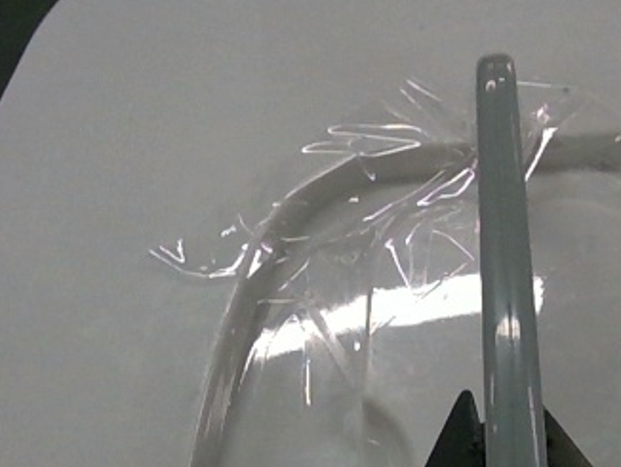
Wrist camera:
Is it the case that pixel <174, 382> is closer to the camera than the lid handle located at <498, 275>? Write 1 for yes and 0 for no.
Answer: 0
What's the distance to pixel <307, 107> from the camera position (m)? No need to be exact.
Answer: The estimated depth of pixel <307, 107> from the camera is 0.16 m.
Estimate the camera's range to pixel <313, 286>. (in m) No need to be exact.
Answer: Looking through the camera, pixel <313, 286> is about 0.14 m away.
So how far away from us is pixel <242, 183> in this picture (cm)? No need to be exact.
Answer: Pixel <242, 183> is at a depth of 16 cm.
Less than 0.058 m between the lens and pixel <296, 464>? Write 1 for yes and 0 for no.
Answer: 0
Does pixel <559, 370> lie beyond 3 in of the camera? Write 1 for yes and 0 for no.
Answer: 1
